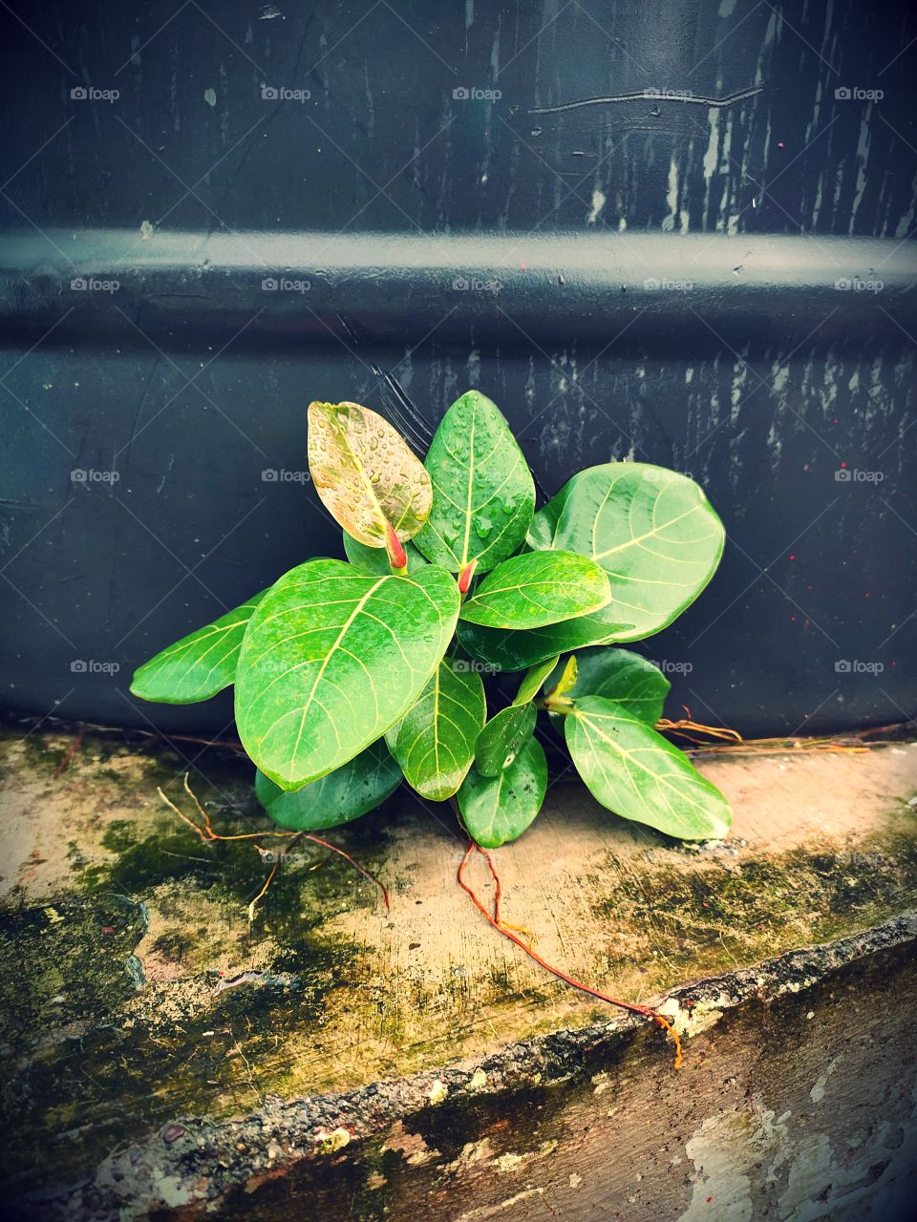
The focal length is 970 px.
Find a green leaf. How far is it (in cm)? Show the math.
Location: (336, 663)
Endpoints: (248, 753), (435, 567)
Apparent size = √((435 - 248)² + (753 - 567)²) = 264 px
True size ≈ 10.1 cm
Distance from the camera = focal length × true size / apparent size = 970 × 10.1 / 264 = 37.1 cm
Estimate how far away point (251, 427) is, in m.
0.524
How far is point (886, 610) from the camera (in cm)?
57.8
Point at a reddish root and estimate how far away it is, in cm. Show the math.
Location: (288, 836)
Endpoints: (157, 792), (387, 890)
Apparent size = √((387 - 157)² + (890 - 792)²) = 250 px
True size ≈ 12.6 cm
Distance from the camera = focal length × true size / apparent size = 970 × 12.6 / 250 = 48.9 cm
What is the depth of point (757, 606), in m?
0.567
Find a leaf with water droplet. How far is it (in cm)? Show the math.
Location: (367, 474)
Endpoints: (317, 402), (411, 537)
Apparent size = √((411 - 317)² + (537 - 402)²) = 165 px
True size ≈ 7.5 cm
Distance from the camera = focal length × true size / apparent size = 970 × 7.5 / 165 = 44.1 cm
